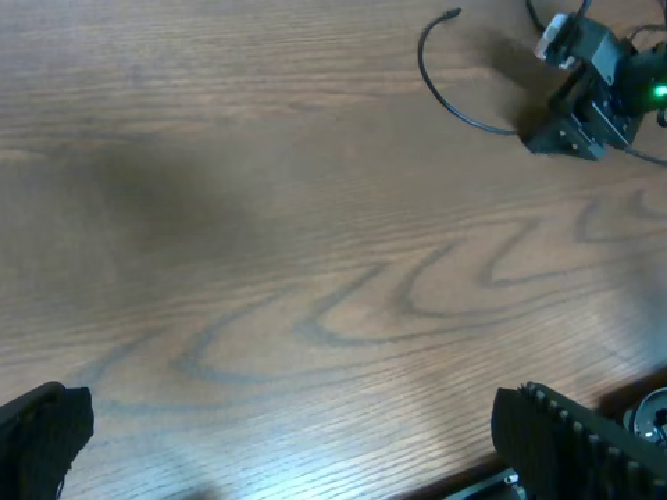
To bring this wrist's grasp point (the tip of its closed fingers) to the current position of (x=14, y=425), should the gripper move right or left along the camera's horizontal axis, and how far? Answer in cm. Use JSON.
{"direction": "left", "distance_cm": 4.3}

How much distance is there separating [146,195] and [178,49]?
17.0cm

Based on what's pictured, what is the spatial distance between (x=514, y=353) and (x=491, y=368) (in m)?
0.03

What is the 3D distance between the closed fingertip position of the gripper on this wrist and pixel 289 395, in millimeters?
312

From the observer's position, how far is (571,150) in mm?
531

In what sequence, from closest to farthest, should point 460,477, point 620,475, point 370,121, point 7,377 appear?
point 620,475 → point 7,377 → point 460,477 → point 370,121

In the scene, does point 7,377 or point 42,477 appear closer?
point 42,477

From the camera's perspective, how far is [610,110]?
458mm

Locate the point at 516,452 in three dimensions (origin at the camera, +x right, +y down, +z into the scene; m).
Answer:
(0.035, 0.039, 0.090)

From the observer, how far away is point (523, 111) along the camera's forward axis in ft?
1.85

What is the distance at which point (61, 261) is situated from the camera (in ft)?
1.21

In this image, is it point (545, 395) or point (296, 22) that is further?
point (296, 22)

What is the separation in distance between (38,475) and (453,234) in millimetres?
450

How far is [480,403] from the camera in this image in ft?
1.44

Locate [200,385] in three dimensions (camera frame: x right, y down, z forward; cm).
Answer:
(-11.2, 11.5, 37.3)

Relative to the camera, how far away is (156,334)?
37.4 centimetres

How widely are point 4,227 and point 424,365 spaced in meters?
0.40

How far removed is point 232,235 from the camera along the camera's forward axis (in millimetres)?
419

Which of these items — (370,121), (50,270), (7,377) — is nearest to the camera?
(7,377)

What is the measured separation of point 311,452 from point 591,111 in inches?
16.37

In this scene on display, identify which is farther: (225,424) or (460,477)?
(460,477)

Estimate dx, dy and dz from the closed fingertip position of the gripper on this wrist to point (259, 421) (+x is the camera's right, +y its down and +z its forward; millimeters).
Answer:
(-54, 112, 283)

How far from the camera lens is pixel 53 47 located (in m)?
0.42

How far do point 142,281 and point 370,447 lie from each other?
0.25m

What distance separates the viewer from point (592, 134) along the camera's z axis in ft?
1.57

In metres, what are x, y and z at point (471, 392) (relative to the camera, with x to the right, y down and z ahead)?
(0.130, 0.135, 0.439)

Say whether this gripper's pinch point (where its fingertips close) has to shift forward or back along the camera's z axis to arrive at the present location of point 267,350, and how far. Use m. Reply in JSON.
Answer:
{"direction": "forward", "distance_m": 0.302}
